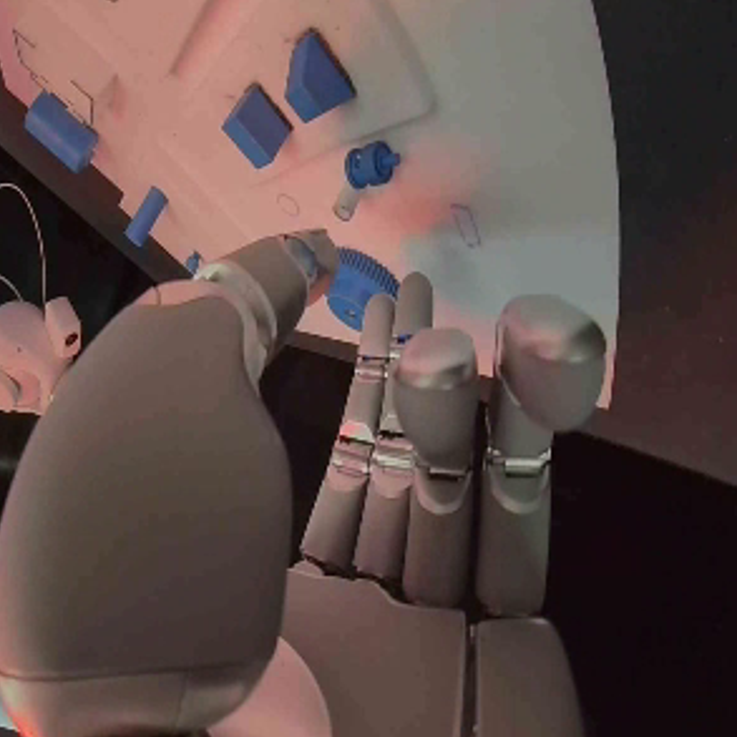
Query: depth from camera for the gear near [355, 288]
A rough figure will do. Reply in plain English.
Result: It's about 20 cm away.
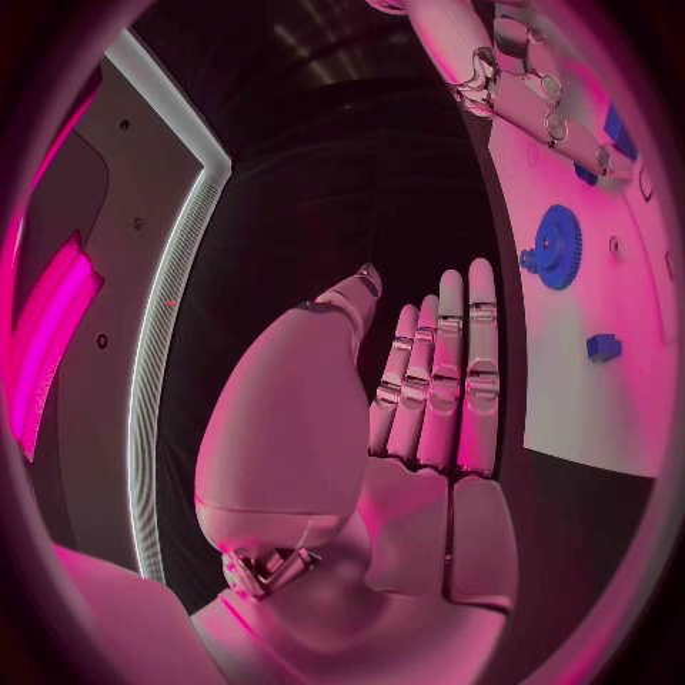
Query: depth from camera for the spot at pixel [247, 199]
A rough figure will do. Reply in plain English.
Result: It's about 104 cm away.
